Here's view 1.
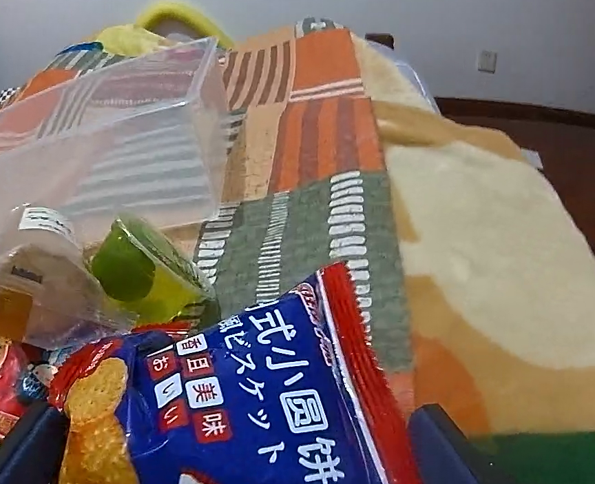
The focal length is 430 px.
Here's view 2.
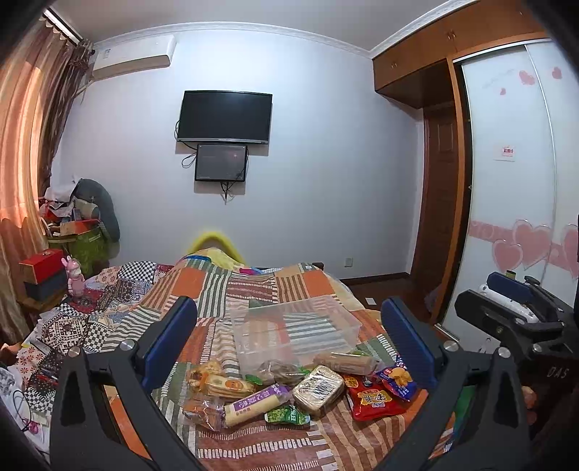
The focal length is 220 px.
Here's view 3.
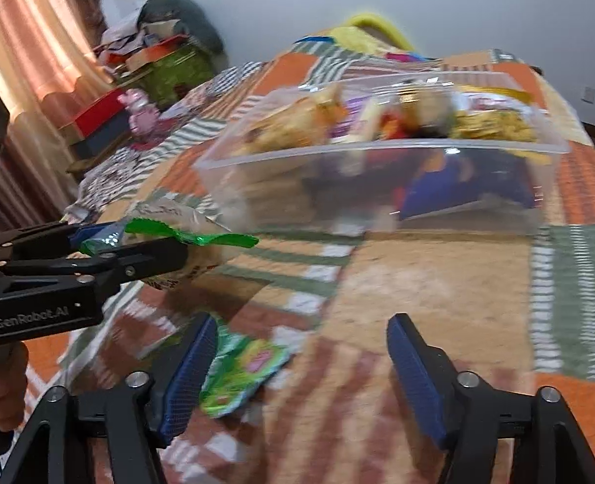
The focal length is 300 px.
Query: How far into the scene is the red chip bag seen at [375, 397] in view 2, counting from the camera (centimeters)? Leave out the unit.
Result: 26.0
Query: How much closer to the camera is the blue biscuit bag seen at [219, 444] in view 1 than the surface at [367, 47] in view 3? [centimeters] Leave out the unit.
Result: 62.1
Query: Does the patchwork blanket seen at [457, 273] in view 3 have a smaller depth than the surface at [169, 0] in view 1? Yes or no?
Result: Yes
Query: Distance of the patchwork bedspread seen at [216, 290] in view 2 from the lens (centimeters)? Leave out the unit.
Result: 78.4
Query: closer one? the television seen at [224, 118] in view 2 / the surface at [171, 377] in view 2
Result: surface at [171, 377] in view 2
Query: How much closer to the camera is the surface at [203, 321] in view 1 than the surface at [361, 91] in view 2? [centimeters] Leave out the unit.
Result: 161.9
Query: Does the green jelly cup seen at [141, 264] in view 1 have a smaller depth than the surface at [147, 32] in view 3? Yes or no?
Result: Yes
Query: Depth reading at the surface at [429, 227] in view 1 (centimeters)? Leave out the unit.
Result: 19.1
